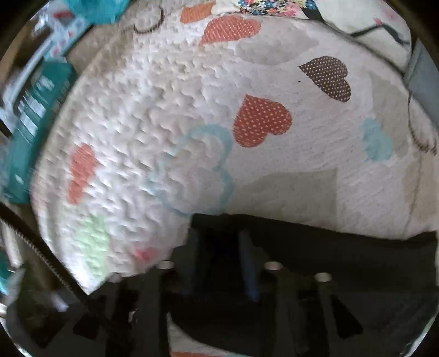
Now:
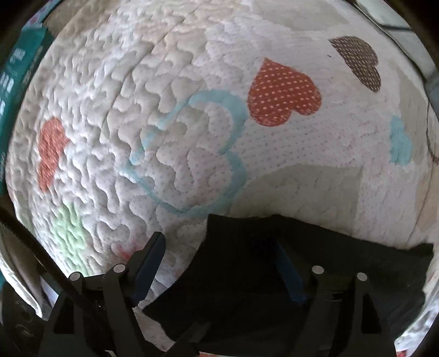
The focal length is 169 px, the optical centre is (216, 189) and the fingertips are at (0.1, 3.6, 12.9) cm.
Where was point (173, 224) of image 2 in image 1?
[181, 225]
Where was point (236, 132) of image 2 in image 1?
[225, 154]
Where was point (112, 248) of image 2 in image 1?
[130, 248]
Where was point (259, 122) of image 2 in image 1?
[241, 145]
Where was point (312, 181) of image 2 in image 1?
[288, 185]
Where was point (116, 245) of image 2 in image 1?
[133, 245]
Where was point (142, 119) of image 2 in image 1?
[158, 148]
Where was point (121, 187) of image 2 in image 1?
[141, 198]
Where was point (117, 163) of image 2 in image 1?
[139, 180]
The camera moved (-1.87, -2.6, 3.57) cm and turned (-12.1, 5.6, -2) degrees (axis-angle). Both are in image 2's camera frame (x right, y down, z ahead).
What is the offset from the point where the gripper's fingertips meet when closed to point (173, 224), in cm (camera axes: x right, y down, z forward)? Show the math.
In image 1: (181, 225)
Lens distortion: small
Corrected for the turn = (181, 225) rotated by (12.1, -5.6, 2) degrees = (164, 188)
Parallax in y = 188 - 224 = -36 px
Pixels from centre = 188 - 189 = -1 px
Depth = (focal length * move down - pixels from centre * move ahead) / parallax = (169 * (-2.6) - (-1) * 3.57) / (-36) = (-439.4 - (-3.57)) / (-36) = -435.83 / (-36) = 12.1 cm
Right of the camera: about -3.2 cm
Down from the camera: about 2.6 cm
Offset = (right, down, depth) - fingertips = (-3.2, 2.6, 12.1) - (0.1, 3.6, 12.9) = (-3.3, -1.0, -0.8) cm
Between the fingers? maybe
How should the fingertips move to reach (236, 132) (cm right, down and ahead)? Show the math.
In image 1: (225, 154)
Lens distortion: small
Corrected for the turn = (225, 154) rotated by (12.1, -5.6, 2) degrees = (210, 115)
Parallax in x = 210 - 236 = -26 px
Pixels from centre = 210 - 216 = -6 px
Depth = (focal length * move right - pixels from centre * move ahead) / parallax = (169 * (-1.87) - (-6) * 3.57) / (-26) = (-316.03 - (-21.42)) / (-26) = -294.61 / (-26) = 11.3 cm
Right of the camera: about 1.4 cm
Down from the camera: about -4.0 cm
Offset = (right, down, depth) - fingertips = (1.4, -4.0, 11.3) - (0.1, 3.6, 12.9) = (1.3, -7.6, -1.6) cm
Between the fingers? no
